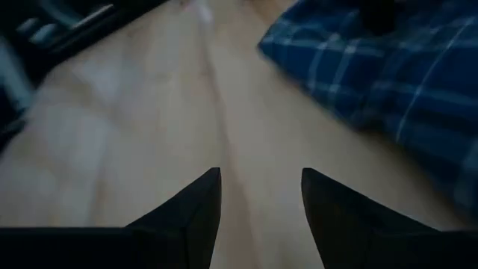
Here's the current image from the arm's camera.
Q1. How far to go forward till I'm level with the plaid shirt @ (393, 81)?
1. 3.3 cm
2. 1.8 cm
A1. 1

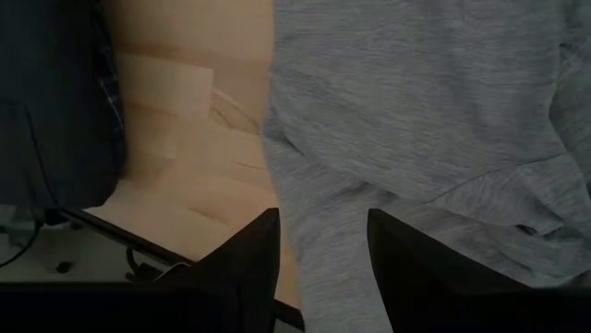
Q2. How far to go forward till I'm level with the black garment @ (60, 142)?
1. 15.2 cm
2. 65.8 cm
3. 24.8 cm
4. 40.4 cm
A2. 1

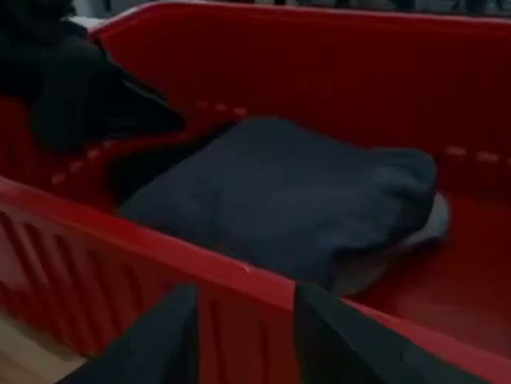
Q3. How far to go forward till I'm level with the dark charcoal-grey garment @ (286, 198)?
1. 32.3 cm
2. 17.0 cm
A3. 1

